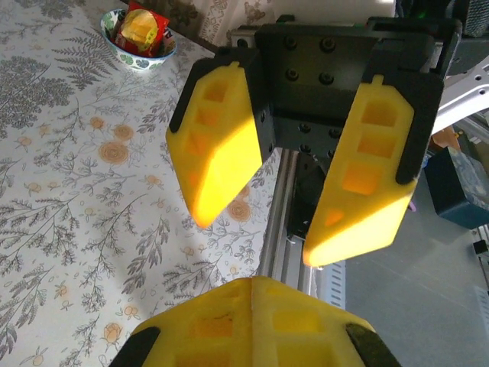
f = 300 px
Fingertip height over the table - 29.3cm.
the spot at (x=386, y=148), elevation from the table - 33.4cm.
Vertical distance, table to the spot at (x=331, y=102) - 31.1cm.
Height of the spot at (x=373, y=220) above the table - 32.3cm.
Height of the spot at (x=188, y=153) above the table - 29.1cm.
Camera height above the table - 38.1cm.
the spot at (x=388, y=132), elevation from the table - 33.7cm.
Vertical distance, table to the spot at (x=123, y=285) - 0.0cm.
